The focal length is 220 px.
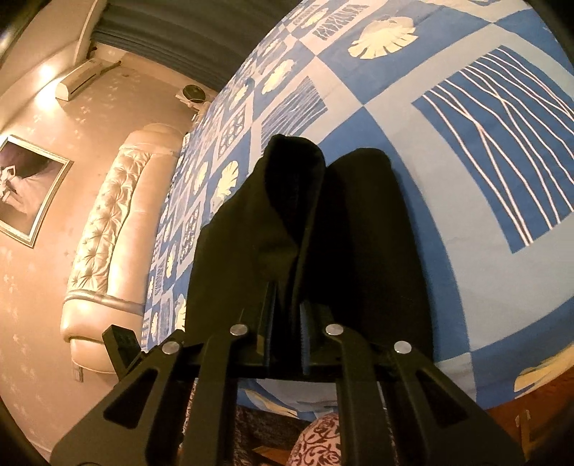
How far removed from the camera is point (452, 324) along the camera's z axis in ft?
0.326

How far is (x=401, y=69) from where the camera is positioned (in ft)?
0.582

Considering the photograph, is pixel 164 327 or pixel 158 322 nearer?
pixel 164 327

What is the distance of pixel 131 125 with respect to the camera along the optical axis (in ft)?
5.785

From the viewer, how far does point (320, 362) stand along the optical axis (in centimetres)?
6.6

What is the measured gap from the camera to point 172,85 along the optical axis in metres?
2.391

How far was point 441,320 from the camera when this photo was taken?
4.20 inches

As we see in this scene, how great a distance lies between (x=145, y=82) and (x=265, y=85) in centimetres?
302.2

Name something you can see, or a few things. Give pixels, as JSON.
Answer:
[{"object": "black pants", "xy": [359, 233]}]

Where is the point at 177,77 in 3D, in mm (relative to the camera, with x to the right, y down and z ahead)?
(-1596, -2221, 2307)

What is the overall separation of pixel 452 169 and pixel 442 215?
0.037 m

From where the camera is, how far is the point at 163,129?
1.691 meters

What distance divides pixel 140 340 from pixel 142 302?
0.764 ft

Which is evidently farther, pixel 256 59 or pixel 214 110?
pixel 214 110

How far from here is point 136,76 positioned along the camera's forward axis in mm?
2019

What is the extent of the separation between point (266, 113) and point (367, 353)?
0.489 m

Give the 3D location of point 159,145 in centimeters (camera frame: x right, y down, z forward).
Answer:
(-111.7, -74.6, 157.8)

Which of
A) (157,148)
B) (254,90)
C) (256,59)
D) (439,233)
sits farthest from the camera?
(157,148)
